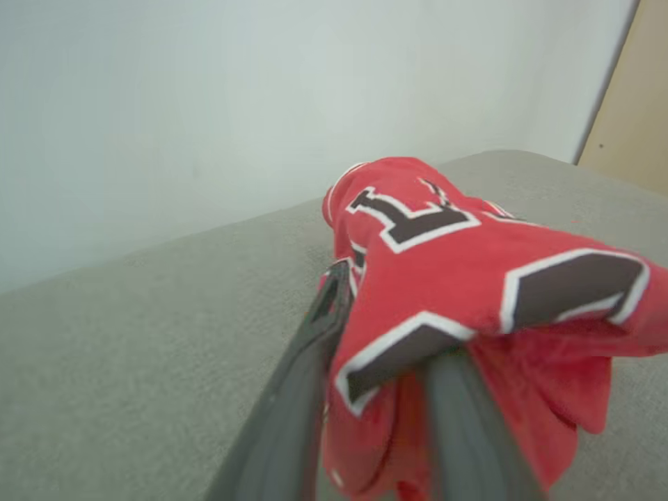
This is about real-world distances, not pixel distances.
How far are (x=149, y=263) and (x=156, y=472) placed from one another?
178mm

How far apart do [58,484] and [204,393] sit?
0.060 m

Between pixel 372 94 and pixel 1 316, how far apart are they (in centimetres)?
51.6

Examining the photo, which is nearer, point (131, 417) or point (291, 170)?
point (131, 417)

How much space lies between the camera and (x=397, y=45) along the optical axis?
532 millimetres

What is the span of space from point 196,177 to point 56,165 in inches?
5.36

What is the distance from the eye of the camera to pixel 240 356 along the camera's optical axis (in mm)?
189

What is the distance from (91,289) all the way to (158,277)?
0.141 ft

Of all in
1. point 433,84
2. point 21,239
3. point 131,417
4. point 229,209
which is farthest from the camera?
point 433,84

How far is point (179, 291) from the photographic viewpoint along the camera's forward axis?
0.797ft

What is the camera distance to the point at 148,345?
0.198 metres

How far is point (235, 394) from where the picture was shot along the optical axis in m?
0.170

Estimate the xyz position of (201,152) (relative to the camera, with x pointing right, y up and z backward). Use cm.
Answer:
(-16.3, 12.2, -43.3)

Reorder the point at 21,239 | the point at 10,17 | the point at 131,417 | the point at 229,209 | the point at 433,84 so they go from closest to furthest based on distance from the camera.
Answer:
the point at 131,417 < the point at 10,17 < the point at 21,239 < the point at 229,209 < the point at 433,84

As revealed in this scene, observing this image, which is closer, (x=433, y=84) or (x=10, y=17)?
(x=10, y=17)

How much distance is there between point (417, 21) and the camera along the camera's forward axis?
534mm

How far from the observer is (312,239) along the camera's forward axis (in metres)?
0.305

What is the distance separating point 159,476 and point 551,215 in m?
0.408

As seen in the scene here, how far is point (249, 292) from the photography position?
239mm

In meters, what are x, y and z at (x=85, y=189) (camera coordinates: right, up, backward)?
(-0.263, 0.065, -0.380)

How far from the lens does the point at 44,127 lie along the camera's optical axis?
13.28 inches

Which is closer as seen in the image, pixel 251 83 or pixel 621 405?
pixel 621 405

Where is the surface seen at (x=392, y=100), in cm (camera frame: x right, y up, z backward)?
(10.2, 26.2, -57.7)
